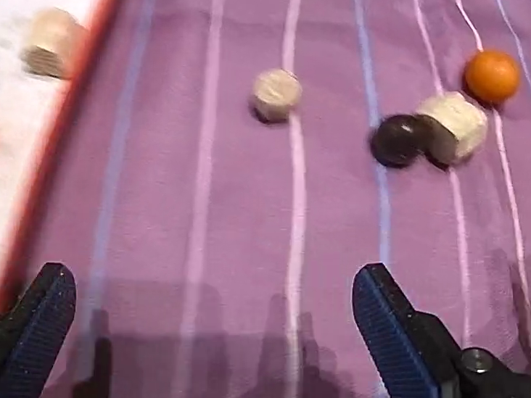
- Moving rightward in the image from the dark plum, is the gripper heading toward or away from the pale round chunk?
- away from
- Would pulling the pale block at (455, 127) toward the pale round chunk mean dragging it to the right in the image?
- no
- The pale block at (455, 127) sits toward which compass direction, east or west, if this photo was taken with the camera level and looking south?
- west
